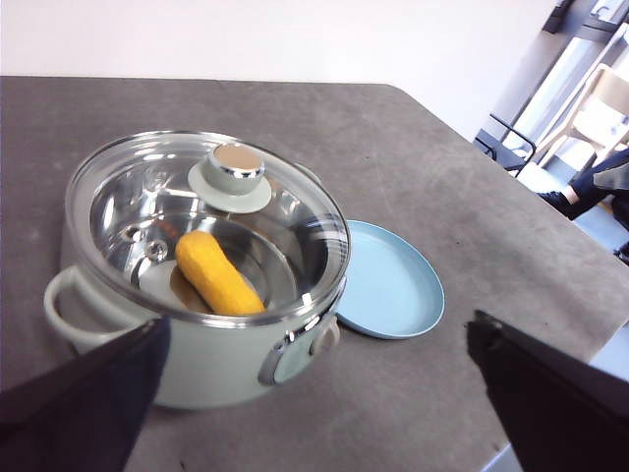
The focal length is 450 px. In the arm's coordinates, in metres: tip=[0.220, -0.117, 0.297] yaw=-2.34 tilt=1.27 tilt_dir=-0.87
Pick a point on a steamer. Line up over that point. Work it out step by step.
Steamer: at (198, 296)
Going straight down, the gripper lands: below the image
Gap right in the image ≈ -0.050 m
Gap up in the image ≈ 0.213 m
Image right, in the arm's axes = (cos(yaw), sin(yaw)) = (cos(-2.34), sin(-2.34)) = (-0.696, -0.718)
Image up, in the arm's axes = (-sin(yaw), cos(yaw)) = (0.718, -0.696)
Move = gap right · image right + gap up · image up = -0.050 · (-0.696, -0.718) + 0.213 · (0.718, -0.696) = (0.188, -0.112) m
Goal = tip + move = (0.220, -0.117) + (0.188, -0.112) = (0.408, -0.229) m
Length of the move = √(0.188² + (-0.112)²) = 0.219 m
Lined up to begin with (within 0.02 m)? 0.219 ≥ 0.02, so no
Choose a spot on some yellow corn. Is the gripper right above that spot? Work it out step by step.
Yellow corn: at (217, 274)
Going straight down, the gripper lands: below the image
Gap right in the image ≈ -0.037 m
Gap up in the image ≈ 0.213 m
Image right, in the arm's axes = (cos(yaw), sin(yaw)) = (cos(-2.34), sin(-2.34)) = (-0.696, -0.718)
Image up, in the arm's axes = (-sin(yaw), cos(yaw)) = (0.718, -0.696)
Move = gap right · image right + gap up · image up = -0.037 · (-0.696, -0.718) + 0.213 · (0.718, -0.696) = (0.179, -0.122) m
Goal = tip + move = (0.220, -0.117) + (0.179, -0.122) = (0.399, -0.239) m
Length of the move = √(0.179² + (-0.122)²) = 0.217 m
Lined up (within 0.02 m)? 0.217 ≥ 0.02, so no
